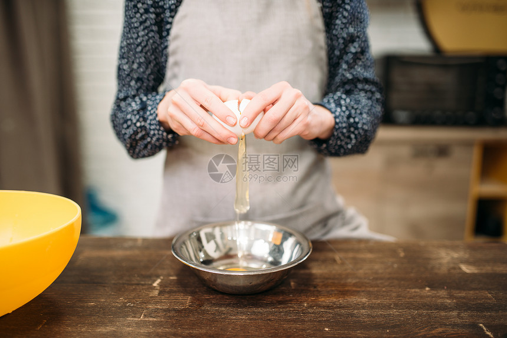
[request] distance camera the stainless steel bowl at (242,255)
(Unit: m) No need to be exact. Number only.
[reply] 0.66
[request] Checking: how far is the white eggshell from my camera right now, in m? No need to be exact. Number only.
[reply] 0.59
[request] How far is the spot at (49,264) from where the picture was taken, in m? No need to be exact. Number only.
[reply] 0.51
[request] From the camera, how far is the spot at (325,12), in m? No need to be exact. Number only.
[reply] 0.80
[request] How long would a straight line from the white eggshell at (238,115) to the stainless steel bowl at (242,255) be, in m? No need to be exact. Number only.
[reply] 0.20
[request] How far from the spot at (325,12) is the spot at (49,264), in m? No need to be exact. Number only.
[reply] 0.58
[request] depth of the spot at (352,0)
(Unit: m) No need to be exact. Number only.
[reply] 0.78
